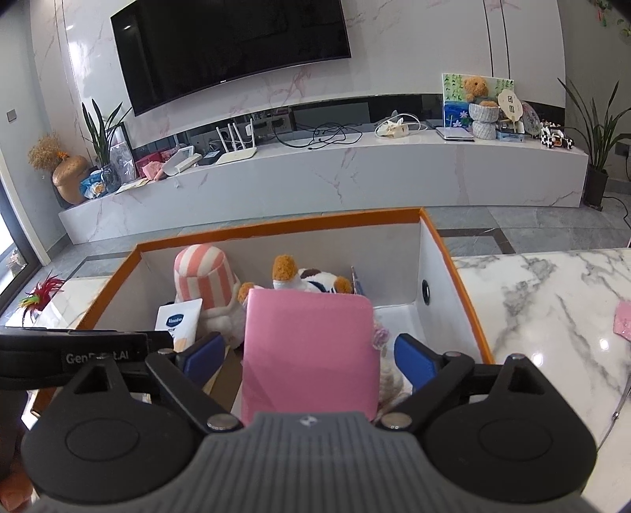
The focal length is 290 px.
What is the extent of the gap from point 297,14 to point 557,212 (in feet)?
4.97

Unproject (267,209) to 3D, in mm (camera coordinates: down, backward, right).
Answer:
(-280, -1390, -201)

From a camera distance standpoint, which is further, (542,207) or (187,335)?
(542,207)

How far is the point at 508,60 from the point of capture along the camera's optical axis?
2.996 ft

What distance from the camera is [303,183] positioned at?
1.28 m

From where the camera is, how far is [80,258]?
1.61 m

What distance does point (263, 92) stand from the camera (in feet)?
4.12

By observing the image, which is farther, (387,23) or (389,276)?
(387,23)

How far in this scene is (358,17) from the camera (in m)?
0.96

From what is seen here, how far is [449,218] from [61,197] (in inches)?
99.94

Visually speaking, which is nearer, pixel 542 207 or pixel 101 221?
pixel 542 207

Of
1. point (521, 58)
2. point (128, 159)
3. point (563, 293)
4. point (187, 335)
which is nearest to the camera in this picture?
point (187, 335)

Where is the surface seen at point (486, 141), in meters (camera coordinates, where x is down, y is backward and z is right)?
(-0.547, -1.033, 0.766)

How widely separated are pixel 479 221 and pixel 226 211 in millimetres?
1181

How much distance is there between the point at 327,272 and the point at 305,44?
48.51 inches

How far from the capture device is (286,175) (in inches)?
49.89

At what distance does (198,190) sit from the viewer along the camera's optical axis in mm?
1376

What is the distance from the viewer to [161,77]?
1159 mm

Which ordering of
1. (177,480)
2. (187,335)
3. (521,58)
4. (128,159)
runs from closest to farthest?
(177,480), (187,335), (521,58), (128,159)

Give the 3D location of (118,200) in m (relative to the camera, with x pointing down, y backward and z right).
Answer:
(-0.408, -1.488, -1.144)

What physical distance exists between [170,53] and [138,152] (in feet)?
2.32

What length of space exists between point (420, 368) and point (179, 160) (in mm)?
1639

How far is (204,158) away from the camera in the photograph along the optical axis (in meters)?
1.36
